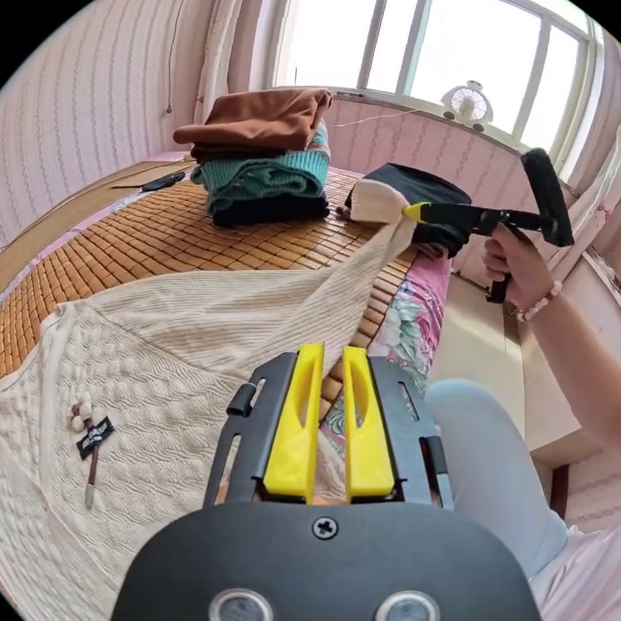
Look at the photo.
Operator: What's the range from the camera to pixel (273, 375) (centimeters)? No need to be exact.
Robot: 10 cm.
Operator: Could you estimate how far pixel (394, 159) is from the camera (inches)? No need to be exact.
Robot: 53 in.
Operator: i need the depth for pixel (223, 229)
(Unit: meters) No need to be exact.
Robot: 0.46 m.
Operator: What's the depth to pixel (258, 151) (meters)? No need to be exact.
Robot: 0.45 m.
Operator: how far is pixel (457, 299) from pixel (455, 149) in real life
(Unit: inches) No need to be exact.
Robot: 38 in.
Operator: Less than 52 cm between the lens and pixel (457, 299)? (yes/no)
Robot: No.
